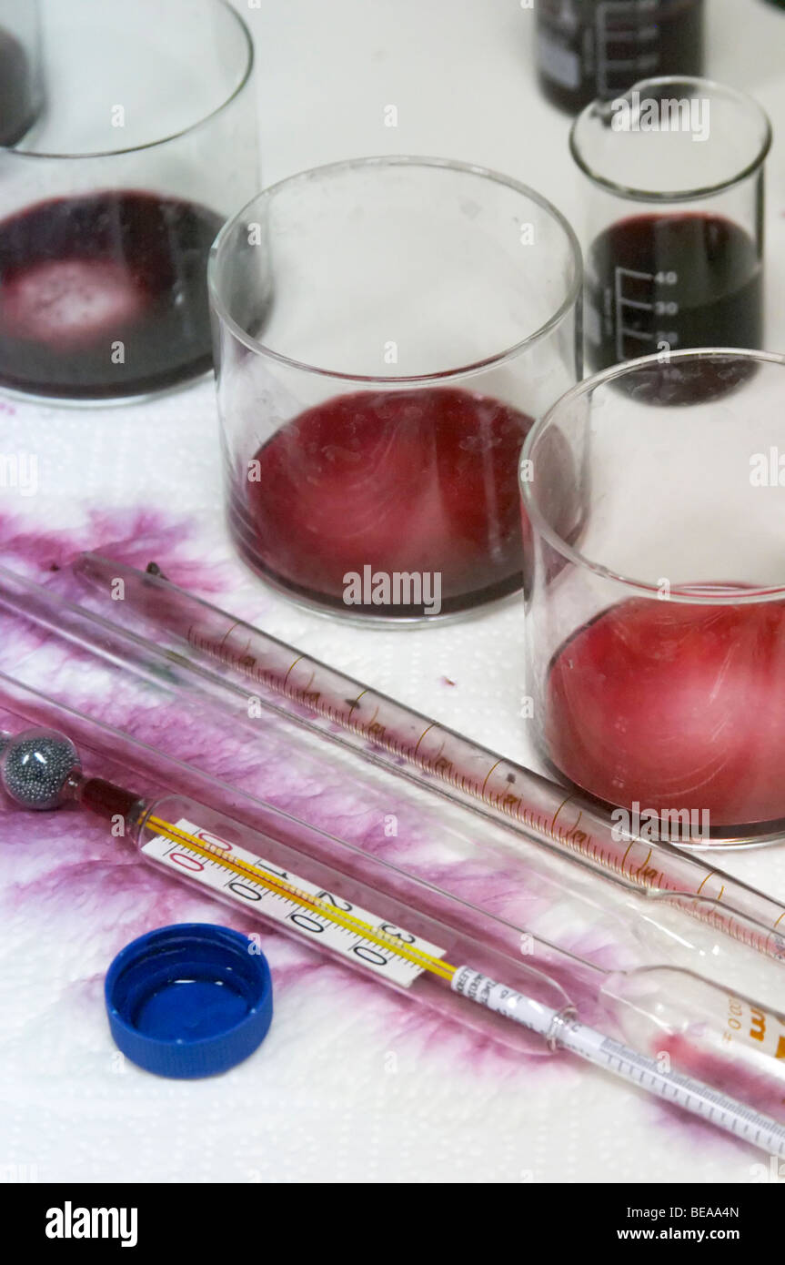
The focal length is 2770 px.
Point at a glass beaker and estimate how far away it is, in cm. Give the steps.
Position in the image: (388, 381)
Edge pixels: (357, 616), (418, 161)
Apparent size = sqrt((418 - 357)^2 + (616 - 161)^2) = 459 px
Real size: about 9.5 cm
Depth = focal length * real size / apparent size = 2770 * 9.5 / 459 = 57.3 cm
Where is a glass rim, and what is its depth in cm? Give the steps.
Position in the image: (395, 162)
Edge pixels: (207, 273), (581, 261)
Apparent size = sqrt((581 - 207)^2 + (273 - 261)^2) = 374 px
Real size: about 7.7 cm
Depth = focal length * real size / apparent size = 2770 * 7.7 / 374 = 57.0 cm
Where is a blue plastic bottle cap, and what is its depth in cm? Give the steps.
Position in the image: (188, 999)
Edge pixels: (107, 1011), (272, 986)
Apparent size = sqrt((272 - 107)^2 + (1011 - 986)^2) = 167 px
Real size: about 3.0 cm
Depth = focal length * real size / apparent size = 2770 * 3.0 / 167 = 49.8 cm
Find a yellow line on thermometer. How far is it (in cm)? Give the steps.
Position in the image: (305, 898)
Edge pixels: (148, 820), (451, 974)
Apparent size = sqrt((451 - 148)^2 + (974 - 820)^2) = 340 px
Real size: about 6.3 cm
Depth = focal length * real size / apparent size = 2770 * 6.3 / 340 = 51.3 cm
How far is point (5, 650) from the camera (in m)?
0.572
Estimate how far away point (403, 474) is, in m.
0.563
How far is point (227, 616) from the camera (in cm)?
56.5
